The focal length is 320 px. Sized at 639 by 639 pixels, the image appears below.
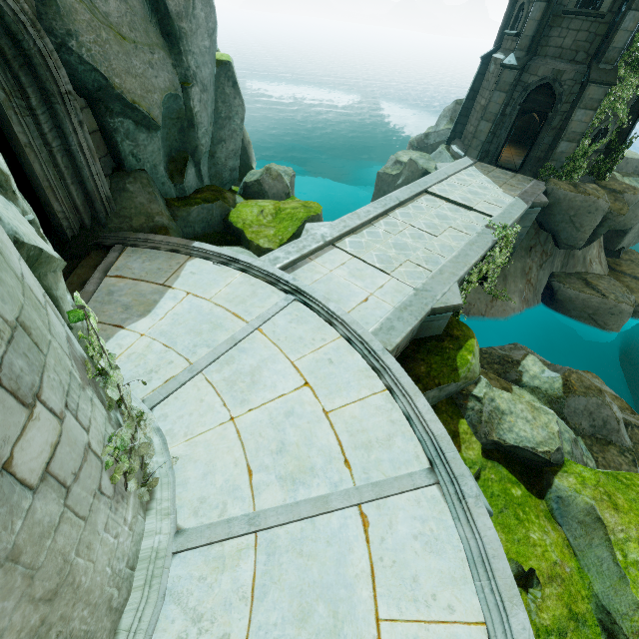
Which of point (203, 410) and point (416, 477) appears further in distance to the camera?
point (203, 410)

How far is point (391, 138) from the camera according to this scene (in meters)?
69.8

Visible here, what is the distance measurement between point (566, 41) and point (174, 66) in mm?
15230

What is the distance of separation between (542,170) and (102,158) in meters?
17.1

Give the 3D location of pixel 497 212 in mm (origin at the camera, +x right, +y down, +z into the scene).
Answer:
(6716, -4044, 12039)

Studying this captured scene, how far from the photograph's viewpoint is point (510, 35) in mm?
14508

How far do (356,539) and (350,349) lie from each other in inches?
128

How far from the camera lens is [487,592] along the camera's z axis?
151 inches

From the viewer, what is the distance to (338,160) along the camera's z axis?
42.5 metres

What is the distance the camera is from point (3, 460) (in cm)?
185

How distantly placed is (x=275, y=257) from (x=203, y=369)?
372 cm

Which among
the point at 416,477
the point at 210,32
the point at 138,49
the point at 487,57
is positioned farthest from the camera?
the point at 487,57

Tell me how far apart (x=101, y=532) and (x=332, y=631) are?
269cm

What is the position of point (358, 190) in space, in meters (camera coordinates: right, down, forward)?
(3.62, -11.86, 29.30)

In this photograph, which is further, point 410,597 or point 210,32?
point 210,32

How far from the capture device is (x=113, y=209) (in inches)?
322

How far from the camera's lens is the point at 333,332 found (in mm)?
6789

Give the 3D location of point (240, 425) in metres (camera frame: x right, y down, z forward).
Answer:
(-1.27, 1.70, 5.12)

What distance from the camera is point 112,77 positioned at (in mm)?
6684

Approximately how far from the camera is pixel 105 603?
2.97 meters

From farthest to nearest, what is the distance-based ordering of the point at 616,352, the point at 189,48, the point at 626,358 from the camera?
the point at 626,358 > the point at 616,352 > the point at 189,48

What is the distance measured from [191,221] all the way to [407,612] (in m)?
10.1

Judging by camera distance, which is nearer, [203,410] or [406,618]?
[406,618]
